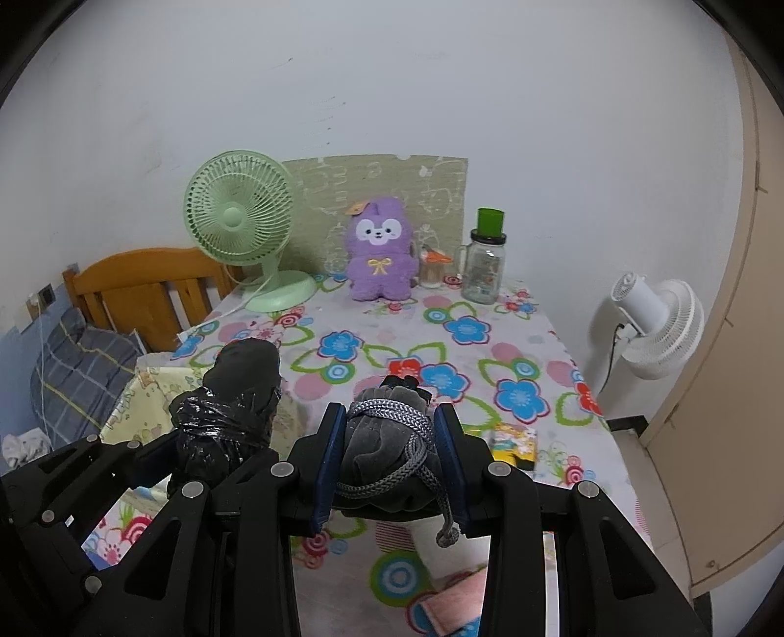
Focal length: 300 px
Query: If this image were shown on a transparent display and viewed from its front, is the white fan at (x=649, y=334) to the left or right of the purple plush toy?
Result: right
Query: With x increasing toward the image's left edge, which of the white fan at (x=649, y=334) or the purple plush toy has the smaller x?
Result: the white fan
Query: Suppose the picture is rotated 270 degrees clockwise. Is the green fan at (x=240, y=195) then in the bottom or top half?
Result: bottom
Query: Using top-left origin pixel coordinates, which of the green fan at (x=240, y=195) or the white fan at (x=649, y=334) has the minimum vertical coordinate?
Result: the green fan
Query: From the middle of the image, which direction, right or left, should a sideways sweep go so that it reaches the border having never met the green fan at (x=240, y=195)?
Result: right
